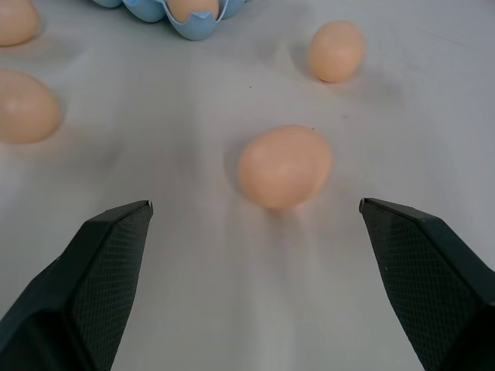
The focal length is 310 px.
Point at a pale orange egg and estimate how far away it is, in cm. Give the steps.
Position in the image: (29, 110)
Endpoints: (30, 76), (30, 142)
Size in pixels = 142 − 76 = 66 px
Physical size ≈ 3.6 cm
Distance from the camera = focal length × physical size / size in pixels = 310 × 3.6 / 66 = 16.9 cm
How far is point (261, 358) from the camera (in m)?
0.117
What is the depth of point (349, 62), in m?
0.220
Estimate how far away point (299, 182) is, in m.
0.150
